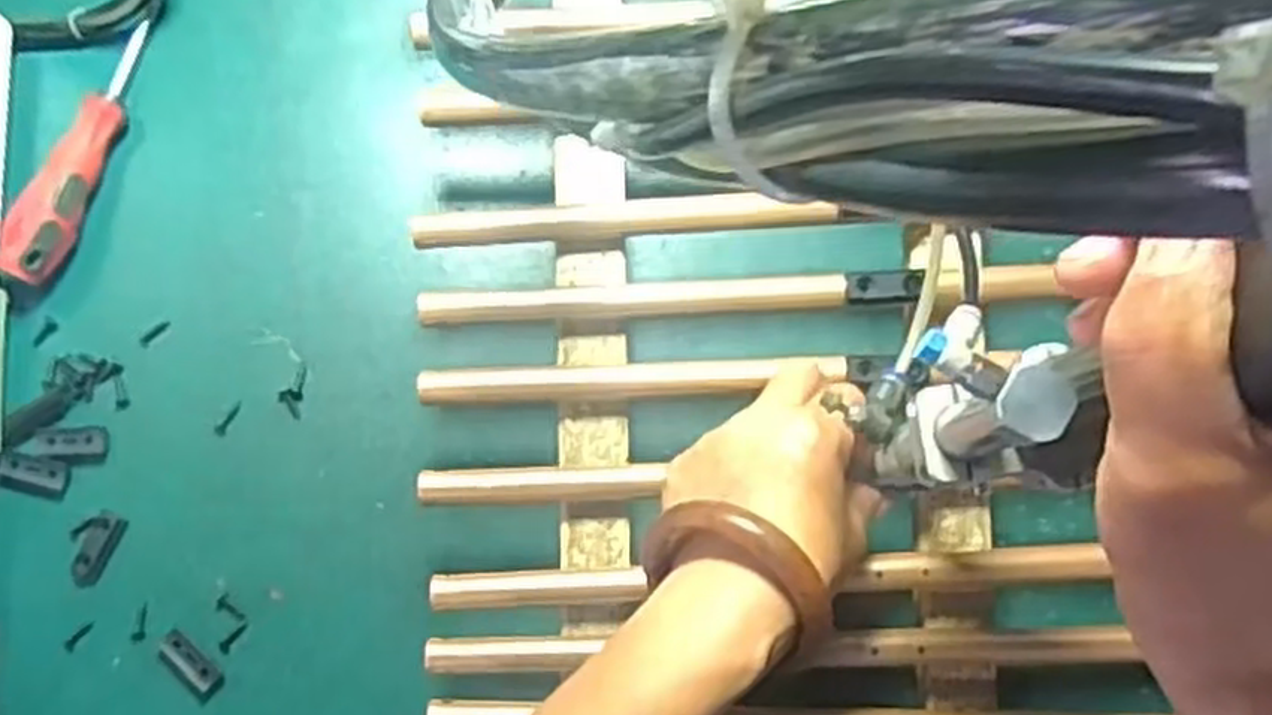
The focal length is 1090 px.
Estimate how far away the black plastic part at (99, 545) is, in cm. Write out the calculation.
Edge pixels: (115, 515), (76, 586)
True size parallel to the image plane ≈ 4.2 cm
Apparent size = √((115 − 76)² + (586 − 515)²) = 81 px
Distance = focal length × true size ÷ apparent size = 1090 × 4.2 ÷ 81 = 56.5 cm
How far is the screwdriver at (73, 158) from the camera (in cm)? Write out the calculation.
Edge pixels: (156, 9), (16, 292)
True size parallel to the image plane ≈ 15.9 cm
Apparent size = √((156 − 16)² + (292 − 9)²) = 316 px
Distance = focal length × true size ÷ apparent size = 1090 × 15.9 ÷ 316 = 54.8 cm
